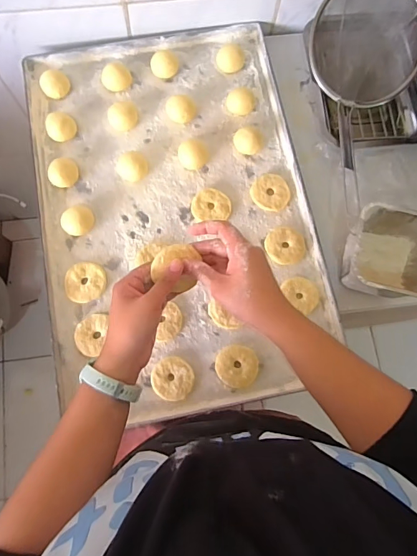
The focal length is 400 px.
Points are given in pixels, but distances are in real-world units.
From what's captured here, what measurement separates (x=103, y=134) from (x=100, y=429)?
1.522ft

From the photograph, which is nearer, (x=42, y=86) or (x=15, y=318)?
(x=42, y=86)

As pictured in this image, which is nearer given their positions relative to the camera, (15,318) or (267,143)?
(267,143)

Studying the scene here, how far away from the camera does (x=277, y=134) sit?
652mm

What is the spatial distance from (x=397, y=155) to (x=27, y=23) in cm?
63.0

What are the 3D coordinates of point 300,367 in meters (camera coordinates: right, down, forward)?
(0.090, 0.087, 0.388)

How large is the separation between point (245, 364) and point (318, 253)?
0.202m

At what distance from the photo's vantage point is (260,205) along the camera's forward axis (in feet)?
2.051

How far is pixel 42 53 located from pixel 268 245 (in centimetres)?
50.1

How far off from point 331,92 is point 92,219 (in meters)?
0.441

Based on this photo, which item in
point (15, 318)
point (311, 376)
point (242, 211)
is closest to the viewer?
point (311, 376)

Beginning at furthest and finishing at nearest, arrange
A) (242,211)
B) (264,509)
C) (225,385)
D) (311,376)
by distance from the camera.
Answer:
1. (242,211)
2. (225,385)
3. (311,376)
4. (264,509)

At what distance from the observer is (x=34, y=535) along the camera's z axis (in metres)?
0.325

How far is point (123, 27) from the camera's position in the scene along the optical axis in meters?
0.643

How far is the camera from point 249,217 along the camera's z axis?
62.5 cm

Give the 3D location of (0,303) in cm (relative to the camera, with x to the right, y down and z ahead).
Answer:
(-57.9, 7.2, 109.7)

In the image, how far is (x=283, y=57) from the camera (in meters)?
0.706

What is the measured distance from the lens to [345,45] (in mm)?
673

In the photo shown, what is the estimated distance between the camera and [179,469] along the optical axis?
0.235 metres

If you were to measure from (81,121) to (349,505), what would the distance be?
640 millimetres

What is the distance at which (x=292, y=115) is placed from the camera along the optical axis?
0.676 metres

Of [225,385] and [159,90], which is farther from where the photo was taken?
[159,90]

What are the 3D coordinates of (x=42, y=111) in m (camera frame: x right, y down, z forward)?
(-0.276, -0.276, 0.645)
